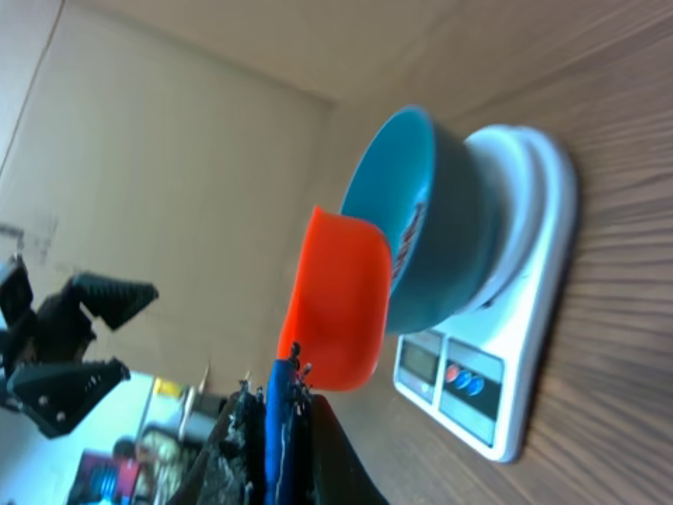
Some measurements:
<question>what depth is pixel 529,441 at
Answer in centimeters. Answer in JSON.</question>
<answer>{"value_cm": 28.1}</answer>
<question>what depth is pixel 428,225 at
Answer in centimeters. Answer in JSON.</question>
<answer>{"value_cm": 25.9}</answer>
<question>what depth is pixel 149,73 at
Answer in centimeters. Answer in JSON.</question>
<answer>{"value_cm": 97.1}</answer>
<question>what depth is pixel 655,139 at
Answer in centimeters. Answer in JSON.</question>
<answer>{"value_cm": 26.3}</answer>
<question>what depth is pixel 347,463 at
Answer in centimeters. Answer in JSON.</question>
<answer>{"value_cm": 6.5}</answer>
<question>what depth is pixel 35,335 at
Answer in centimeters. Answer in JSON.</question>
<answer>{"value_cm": 36.4}</answer>
